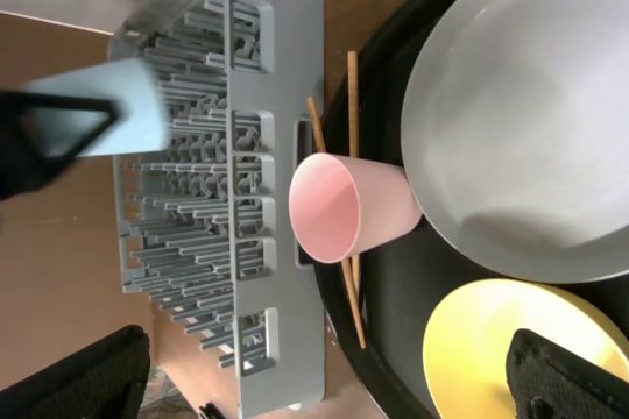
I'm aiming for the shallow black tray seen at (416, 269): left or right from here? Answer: right
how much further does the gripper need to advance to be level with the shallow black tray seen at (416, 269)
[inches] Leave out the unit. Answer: 7.5
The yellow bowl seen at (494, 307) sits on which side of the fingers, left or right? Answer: right
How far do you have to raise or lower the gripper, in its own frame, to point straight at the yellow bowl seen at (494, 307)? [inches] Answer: 3.7 down
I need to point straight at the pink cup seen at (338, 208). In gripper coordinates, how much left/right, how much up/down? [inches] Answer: 0.3 right, then 2.1 down
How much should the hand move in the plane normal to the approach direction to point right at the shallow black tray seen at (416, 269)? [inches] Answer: 2.9 right, then 4.0 down
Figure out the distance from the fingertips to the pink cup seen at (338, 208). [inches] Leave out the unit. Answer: 8.2
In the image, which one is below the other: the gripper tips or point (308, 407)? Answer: point (308, 407)
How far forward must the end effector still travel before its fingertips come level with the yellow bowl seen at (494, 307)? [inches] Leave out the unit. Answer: 5.2
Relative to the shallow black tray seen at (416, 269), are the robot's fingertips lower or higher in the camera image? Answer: lower
